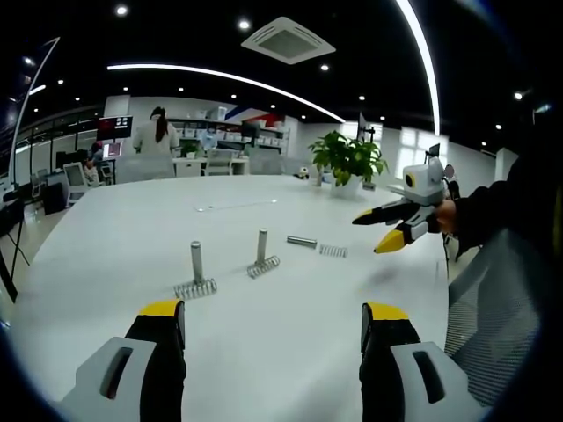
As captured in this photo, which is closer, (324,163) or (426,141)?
(324,163)

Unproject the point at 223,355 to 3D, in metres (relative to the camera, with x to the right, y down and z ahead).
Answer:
(-0.047, 0.122, 0.127)

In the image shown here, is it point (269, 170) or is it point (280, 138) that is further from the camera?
point (280, 138)

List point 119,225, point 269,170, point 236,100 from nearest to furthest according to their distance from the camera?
point 119,225 → point 269,170 → point 236,100

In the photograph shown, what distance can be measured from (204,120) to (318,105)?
328.0cm

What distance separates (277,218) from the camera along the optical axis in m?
0.488

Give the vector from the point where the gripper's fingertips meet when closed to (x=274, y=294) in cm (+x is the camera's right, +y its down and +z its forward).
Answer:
(-0.8, 3.7, 10.1)

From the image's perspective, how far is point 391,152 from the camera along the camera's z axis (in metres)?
4.466

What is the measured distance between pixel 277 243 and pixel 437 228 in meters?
0.297

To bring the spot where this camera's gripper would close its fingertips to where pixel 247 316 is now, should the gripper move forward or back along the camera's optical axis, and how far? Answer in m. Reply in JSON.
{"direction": "forward", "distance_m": 0.063}

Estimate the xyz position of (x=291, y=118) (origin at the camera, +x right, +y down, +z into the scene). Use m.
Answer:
(0.533, -3.739, 6.269)

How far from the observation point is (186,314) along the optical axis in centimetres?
16.3

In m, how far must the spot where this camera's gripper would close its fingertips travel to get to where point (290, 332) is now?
0.075

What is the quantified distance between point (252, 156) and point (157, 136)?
1.248m

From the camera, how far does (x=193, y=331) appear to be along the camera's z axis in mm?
144

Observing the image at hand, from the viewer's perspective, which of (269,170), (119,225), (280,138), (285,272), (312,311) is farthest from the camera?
(280,138)

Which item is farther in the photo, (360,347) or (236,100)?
(236,100)

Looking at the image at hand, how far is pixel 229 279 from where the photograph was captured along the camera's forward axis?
234 millimetres

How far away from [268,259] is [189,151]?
11.147ft

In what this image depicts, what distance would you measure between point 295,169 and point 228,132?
12.979ft

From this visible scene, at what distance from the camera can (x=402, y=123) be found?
399.0 cm

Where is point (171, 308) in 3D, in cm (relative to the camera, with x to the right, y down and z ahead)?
(-6.0, 5.2, 8.5)

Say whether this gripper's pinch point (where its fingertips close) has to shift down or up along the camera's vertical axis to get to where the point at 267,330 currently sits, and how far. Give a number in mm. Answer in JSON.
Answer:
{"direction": "down", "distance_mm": 55}

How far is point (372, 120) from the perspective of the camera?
4.583m

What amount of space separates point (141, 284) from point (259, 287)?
0.525 feet

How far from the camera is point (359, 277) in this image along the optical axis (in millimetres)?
266

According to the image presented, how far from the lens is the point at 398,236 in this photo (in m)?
0.220
